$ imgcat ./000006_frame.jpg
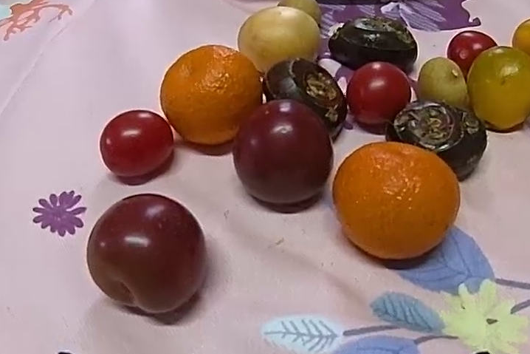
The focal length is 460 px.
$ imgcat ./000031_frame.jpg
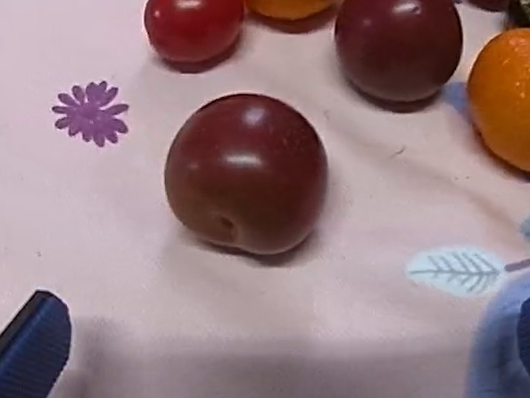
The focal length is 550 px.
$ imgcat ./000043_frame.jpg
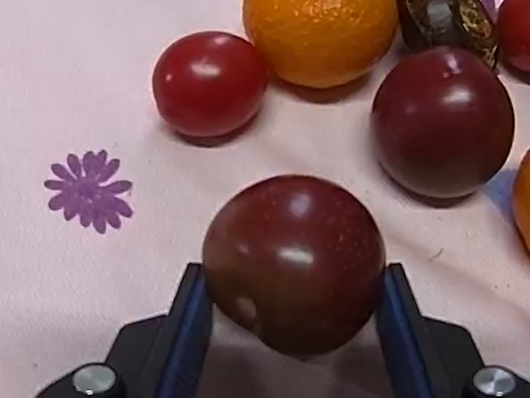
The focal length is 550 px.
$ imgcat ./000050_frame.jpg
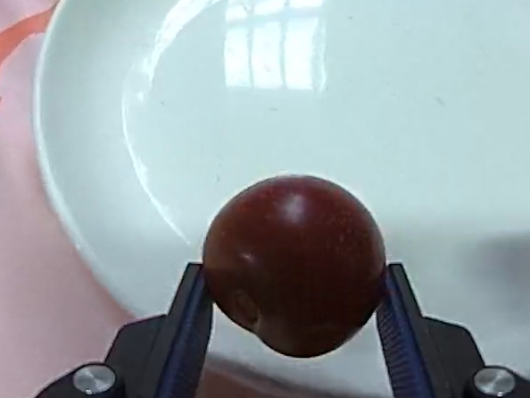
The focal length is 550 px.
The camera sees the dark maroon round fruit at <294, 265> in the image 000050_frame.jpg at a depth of 10 centimeters.
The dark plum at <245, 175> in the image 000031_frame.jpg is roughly 4 centimeters across.
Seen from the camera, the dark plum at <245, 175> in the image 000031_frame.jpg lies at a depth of 12 centimeters.
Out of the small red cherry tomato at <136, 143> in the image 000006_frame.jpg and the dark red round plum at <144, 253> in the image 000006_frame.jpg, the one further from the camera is the small red cherry tomato.
